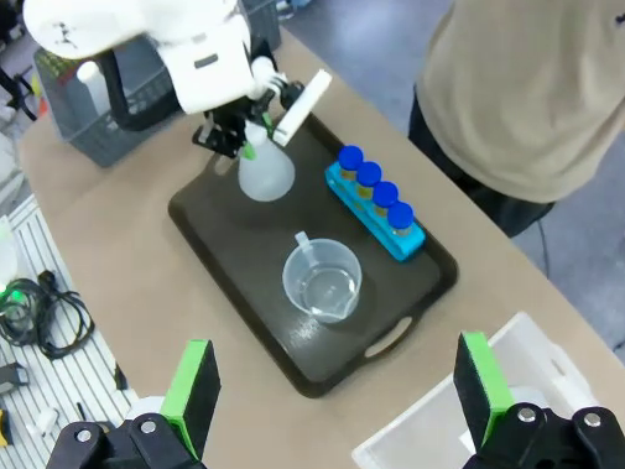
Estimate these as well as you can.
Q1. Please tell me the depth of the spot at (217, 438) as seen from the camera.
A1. About 60.7 centimetres

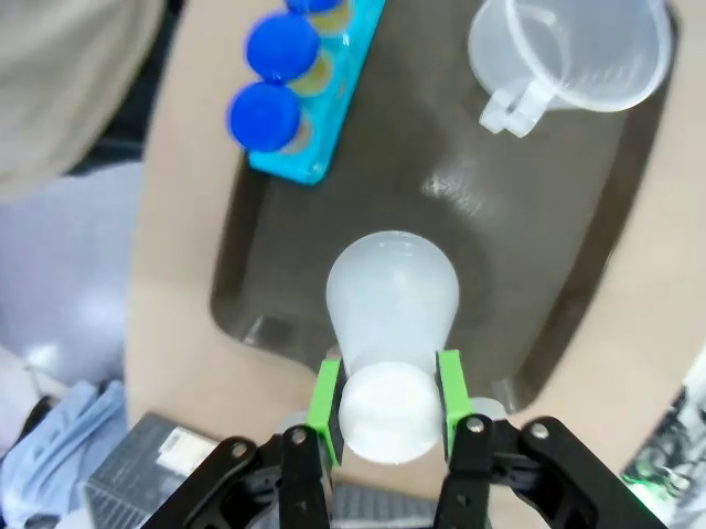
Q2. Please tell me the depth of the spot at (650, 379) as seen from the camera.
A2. About 33.8 centimetres

